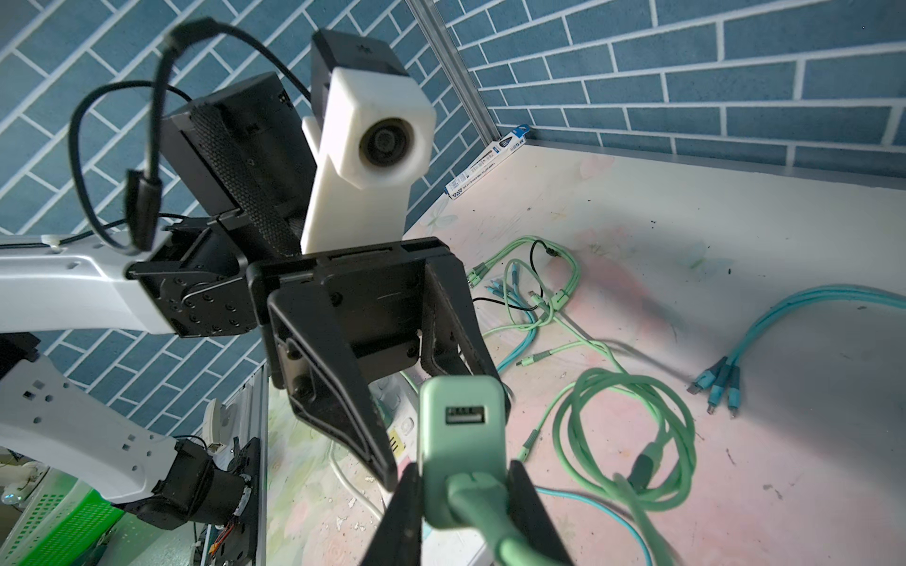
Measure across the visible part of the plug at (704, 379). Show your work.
Real size ≈ 3.9 cm
Edges: (691, 393), (726, 358)
Size in the image = √((726 − 691)² + (393 − 358)²) = 49 px
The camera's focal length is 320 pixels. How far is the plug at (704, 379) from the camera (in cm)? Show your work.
Depth = focal length × real size ÷ size in the image = 320 × 3.9 ÷ 49 = 25.5 cm
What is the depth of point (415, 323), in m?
0.17
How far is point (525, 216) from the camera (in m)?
0.50
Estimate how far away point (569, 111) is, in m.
0.53
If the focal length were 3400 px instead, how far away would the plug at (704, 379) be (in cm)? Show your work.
Depth = focal length × real size ÷ size in the image = 3400 × 3.9 ÷ 49 = 270.6 cm
